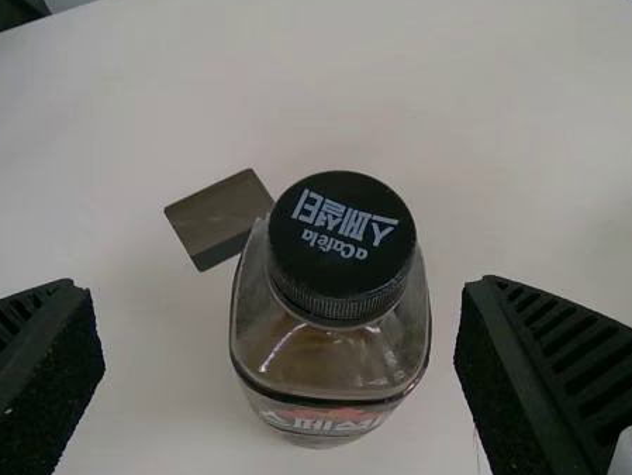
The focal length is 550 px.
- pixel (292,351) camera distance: 15 cm
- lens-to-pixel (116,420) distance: 28 cm
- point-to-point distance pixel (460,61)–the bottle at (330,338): 32 cm
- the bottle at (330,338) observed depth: 15 cm
